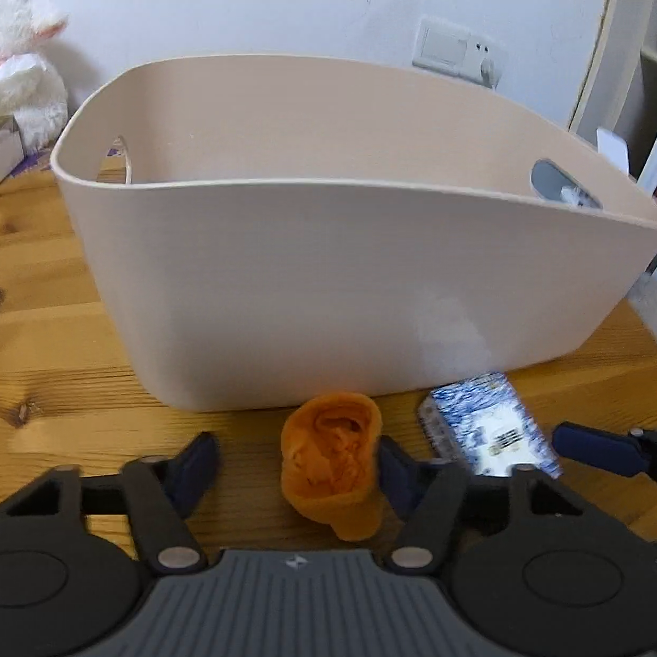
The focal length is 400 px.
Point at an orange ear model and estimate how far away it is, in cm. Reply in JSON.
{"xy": [329, 440], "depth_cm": 15.3}
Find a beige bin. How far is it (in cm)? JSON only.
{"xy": [311, 226], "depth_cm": 8.9}
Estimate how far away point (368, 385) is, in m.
0.163
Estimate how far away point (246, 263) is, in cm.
9.6
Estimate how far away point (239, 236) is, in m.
0.089
